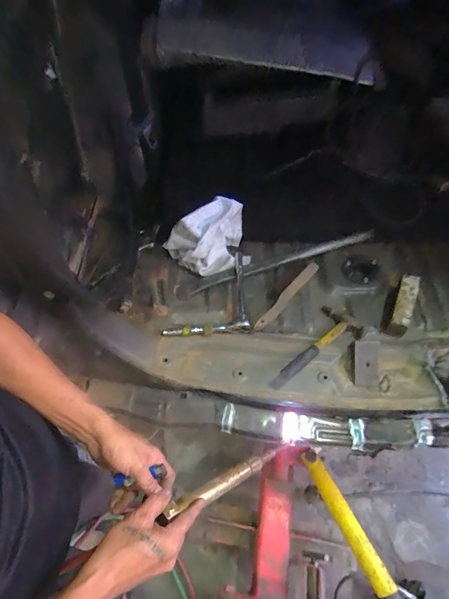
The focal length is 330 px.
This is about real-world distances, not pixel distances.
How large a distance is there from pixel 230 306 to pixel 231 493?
30.52 inches

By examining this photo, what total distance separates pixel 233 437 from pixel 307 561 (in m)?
0.460

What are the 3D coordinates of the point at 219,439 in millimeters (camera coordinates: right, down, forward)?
(-25, 563, 1220)

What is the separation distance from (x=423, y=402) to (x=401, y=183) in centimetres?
53.8

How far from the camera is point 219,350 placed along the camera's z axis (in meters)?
0.720

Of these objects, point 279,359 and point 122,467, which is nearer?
point 122,467

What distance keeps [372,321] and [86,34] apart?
3.023 feet

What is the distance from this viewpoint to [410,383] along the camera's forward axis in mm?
715

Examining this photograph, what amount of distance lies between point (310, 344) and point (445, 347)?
30.1cm

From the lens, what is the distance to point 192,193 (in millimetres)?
1091

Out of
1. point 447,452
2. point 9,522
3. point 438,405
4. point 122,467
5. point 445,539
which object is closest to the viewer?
point 9,522

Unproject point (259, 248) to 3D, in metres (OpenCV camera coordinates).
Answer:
(0.084, -0.119, 0.918)

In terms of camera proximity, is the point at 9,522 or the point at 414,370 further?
the point at 414,370

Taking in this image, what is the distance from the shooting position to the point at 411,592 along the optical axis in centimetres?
93.2

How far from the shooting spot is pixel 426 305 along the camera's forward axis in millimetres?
837

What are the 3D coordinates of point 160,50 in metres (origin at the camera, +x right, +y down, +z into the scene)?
(-0.172, -0.603, 0.939)

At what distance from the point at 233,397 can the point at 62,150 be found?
826 millimetres

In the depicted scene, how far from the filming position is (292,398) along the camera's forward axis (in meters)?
0.664

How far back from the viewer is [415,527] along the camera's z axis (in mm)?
1151

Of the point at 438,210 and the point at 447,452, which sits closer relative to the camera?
the point at 438,210

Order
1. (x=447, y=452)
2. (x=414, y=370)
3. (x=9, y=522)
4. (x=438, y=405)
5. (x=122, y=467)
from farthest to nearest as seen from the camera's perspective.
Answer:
(x=447, y=452), (x=414, y=370), (x=438, y=405), (x=122, y=467), (x=9, y=522)

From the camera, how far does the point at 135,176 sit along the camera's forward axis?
3.195 feet

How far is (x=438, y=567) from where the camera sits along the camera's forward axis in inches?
42.42
